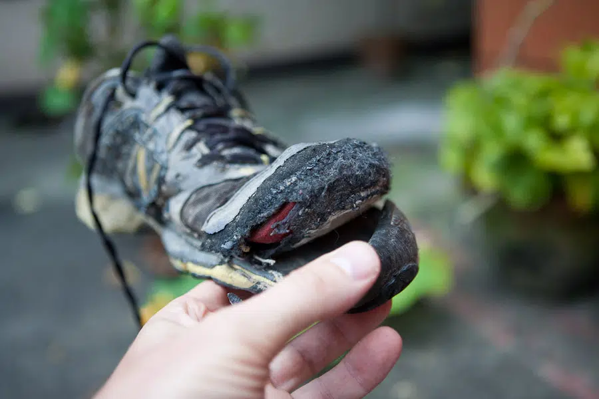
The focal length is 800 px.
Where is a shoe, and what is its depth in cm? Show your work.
Location: (229, 179)
Endpoints: (77, 116), (415, 259)
Size in the image = sqrt((415 - 77)**2 + (259 - 116)**2) = 367 px
Real size ~ 21.0 cm
Depth = focal length * real size / size in the image = 800 * 21.0 / 367 = 45.8 cm
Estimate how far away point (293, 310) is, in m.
0.363
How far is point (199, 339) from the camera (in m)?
0.362
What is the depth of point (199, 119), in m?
0.511
